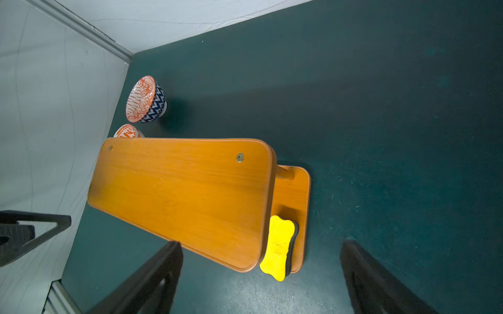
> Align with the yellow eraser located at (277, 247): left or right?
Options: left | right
right
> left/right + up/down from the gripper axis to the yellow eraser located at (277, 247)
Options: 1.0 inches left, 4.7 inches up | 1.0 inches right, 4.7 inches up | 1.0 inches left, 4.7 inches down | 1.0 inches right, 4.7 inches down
1.0 inches right, 4.7 inches down
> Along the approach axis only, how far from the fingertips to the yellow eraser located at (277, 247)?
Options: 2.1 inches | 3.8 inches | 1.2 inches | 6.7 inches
3.8 inches
